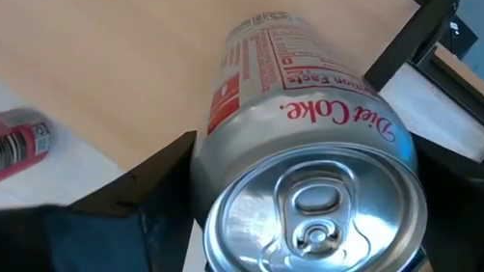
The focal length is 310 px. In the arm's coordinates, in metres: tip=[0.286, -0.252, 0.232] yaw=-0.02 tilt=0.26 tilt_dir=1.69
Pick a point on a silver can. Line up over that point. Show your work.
Silver can: pixel (309, 204)
Spot straight below the gripper: (300, 149)
Offset right in the image ≈ 0.000 m
Offset up in the image ≈ -0.004 m
Image right, in the arm's axes = (cos(yaw), sin(yaw)) = (cos(-0.02), sin(-0.02)) = (1.000, -0.020)
Image up, in the arm's axes = (-sin(yaw), cos(yaw)) = (0.020, 1.000)
Move = offset right × image right + offset up × image up = 0.000 × (1.000, -0.020) + (-0.004) × (0.020, 1.000) = (0.000, -0.004) m
New position = tip + move = (0.286, -0.252) + (0.000, -0.004) = (0.286, -0.256) m
Distance to move = √(0.000² + (-0.004)²) = 0.004 m
Lined up before the move (within 0.02 m)? 0.004 < 0.02, so yes
